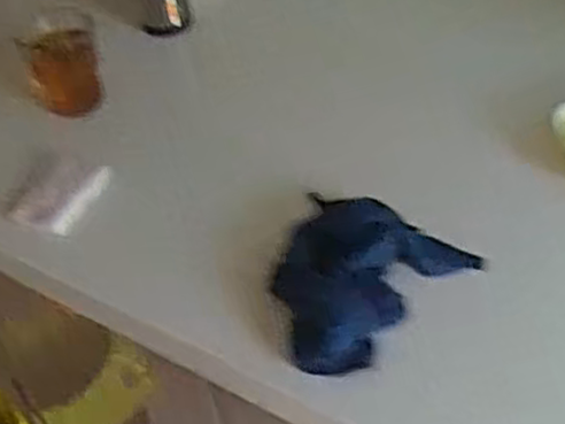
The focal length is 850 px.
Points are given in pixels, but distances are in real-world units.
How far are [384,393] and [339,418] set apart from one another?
4.1 cm

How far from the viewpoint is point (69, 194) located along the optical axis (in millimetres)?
869

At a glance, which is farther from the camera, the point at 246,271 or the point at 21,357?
the point at 21,357

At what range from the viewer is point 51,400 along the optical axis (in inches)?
52.22

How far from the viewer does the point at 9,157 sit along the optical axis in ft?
3.076

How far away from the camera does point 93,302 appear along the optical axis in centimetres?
81.9

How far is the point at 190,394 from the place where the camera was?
1394 millimetres

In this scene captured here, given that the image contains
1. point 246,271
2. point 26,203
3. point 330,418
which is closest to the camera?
point 330,418

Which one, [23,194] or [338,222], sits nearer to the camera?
[338,222]

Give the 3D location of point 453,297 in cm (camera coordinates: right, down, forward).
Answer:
(14.8, 7.4, 73.8)

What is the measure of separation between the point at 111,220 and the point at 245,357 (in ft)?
0.739

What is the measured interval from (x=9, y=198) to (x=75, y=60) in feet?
0.552

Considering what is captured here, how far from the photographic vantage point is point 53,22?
3.272ft

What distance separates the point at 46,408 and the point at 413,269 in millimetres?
784

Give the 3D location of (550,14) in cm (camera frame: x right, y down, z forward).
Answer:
(39.0, -28.7, 123.8)

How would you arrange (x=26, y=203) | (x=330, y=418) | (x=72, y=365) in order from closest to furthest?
(x=330, y=418) < (x=26, y=203) < (x=72, y=365)

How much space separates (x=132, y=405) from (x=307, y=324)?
76.4 cm

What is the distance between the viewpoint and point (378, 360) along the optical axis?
68.4 centimetres

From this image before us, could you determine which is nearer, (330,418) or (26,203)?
(330,418)

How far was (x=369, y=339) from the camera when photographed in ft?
2.336

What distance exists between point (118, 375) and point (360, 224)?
74.3 cm

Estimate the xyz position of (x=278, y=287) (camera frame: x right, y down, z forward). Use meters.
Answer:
(-0.003, 0.066, 0.748)

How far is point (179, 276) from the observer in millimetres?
801
